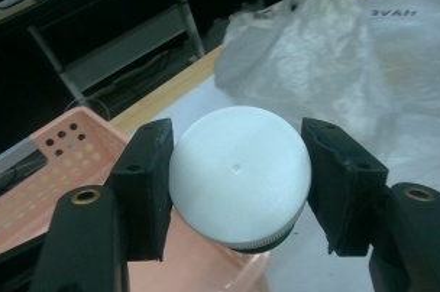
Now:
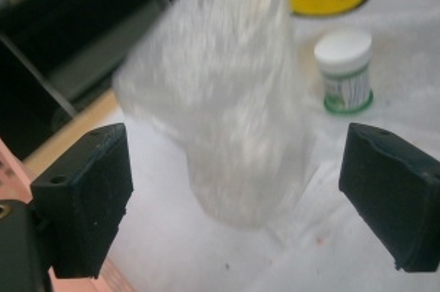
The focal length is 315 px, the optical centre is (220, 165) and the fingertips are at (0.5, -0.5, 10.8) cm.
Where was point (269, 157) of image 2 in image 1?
[366, 129]
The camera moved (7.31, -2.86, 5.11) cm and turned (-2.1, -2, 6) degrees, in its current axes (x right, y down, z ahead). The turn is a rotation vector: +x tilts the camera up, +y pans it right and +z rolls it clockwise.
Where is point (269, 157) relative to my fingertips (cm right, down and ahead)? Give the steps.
Same point in image 1: (366, 129)
Lens distortion: small
With the camera's turn undone = (366, 129) rotated by (2.1, 2, -6) degrees = (375, 101)
Parallax in x = 375 - 269 = 106 px
Pixels from centre = 375 - 220 = 155 px
Depth = (focal length * move right - pixels from centre * move ahead) / parallax = (315 * 7.31 - 155 * 5.11) / 106 = (2302.65 - 792.05) / 106 = 1510.6 / 106 = 14.3 cm
Right of the camera = (x - centre x) * depth / focal length = (269 - 220) * 14.3 / 315 = 2.2 cm
Down from the camera = (y - centre y) * depth / focal length = (157 - 165) * 14.3 / 315 = -0.4 cm
From the fingertips = (right, down, depth) - fingertips = (2.2, -0.4, 14.3) - (0.5, -0.5, 10.8) = (1.7, 0.1, 3.5) cm
Would closing now pinch that exact spot? no
